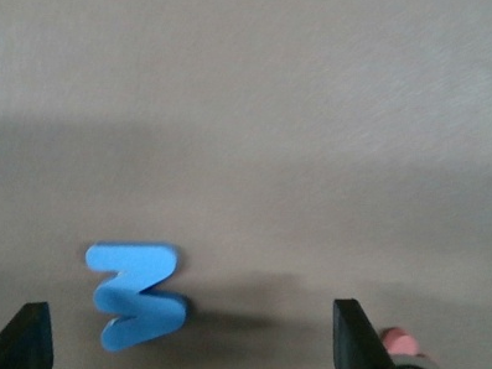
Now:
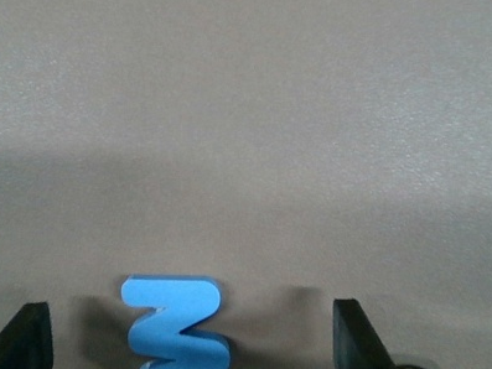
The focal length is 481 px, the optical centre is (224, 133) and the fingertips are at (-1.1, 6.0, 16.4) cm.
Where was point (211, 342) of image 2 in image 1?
[168, 301]
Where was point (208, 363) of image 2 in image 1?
[166, 320]
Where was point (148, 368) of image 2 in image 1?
[112, 324]
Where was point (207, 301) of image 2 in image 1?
[164, 265]
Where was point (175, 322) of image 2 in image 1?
[135, 284]
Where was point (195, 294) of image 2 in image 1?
[152, 259]
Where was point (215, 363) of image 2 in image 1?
[171, 320]
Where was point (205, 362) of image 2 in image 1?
[162, 319]
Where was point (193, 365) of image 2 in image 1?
[152, 322]
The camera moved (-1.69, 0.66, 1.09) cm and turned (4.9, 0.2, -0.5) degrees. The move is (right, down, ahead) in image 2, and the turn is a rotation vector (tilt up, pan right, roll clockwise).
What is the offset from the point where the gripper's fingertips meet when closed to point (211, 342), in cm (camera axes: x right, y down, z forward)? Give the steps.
Same point in image 1: (168, 301)
Lens distortion: small
With the camera's turn undone = (168, 301) rotated by (-4.9, -0.2, 0.5) degrees = (163, 348)
Shift in x = 163 - 211 = -48 px
Pixels from centre = 163 - 224 = -61 px
Depth = (focal length · move right - pixels from centre · move ahead) / shift = (481 · (-1.69) - (-61) · 1.09) / (-48) = (-812.89 - (-66.49)) / (-48) = -746.4 / (-48) = 15.5 cm
Right of the camera = (x - centre x) · depth / focal length = (211 - 224) · 15.5 / 481 = -0.4 cm
Down from the camera = (y - centre y) · depth / focal length = (342 - 133) · 15.5 / 481 = 6.7 cm
From the fingertips = (right, down, depth) - fingertips = (-0.4, 6.7, 15.5) - (-1.1, 6.0, 16.4) = (0.7, 0.7, -0.9) cm
Between the fingers? yes
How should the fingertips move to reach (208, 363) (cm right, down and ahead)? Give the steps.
Same point in image 1: (166, 320)
Lens distortion: small
With the camera's turn undone = (166, 320) rotated by (-4.9, -0.2, 0.5) degrees = (160, 369)
Shift in x = 160 - 208 = -48 px
Pixels from centre = 160 - 224 = -64 px
Depth = (focal length · move right - pixels from centre · move ahead) / shift = (481 · (-1.69) - (-64) · 1.09) / (-48) = (-812.89 - (-69.76)) / (-48) = -743.13 / (-48) = 15.5 cm
Right of the camera = (x - centre x) · depth / focal length = (208 - 224) · 15.5 / 481 = -0.5 cm
Down from the camera = (y - centre y) · depth / focal length = (363 - 133) · 15.5 / 481 = 7.4 cm
From the fingertips = (right, down, depth) - fingertips = (-0.5, 7.4, 15.5) - (-1.1, 6.0, 16.4) = (0.6, 1.4, -0.9) cm
Between the fingers? maybe
